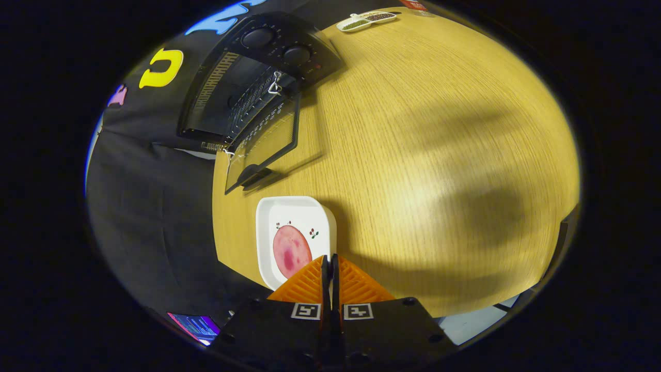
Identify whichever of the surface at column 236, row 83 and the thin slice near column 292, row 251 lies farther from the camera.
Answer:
surface at column 236, row 83
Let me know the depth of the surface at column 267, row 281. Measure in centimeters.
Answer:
19.7
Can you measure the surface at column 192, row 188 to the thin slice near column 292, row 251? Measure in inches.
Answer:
38.8
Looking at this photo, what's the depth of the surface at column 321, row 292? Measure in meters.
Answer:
0.087
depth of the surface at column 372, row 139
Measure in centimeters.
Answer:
16.0
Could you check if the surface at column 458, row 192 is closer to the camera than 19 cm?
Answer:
Yes
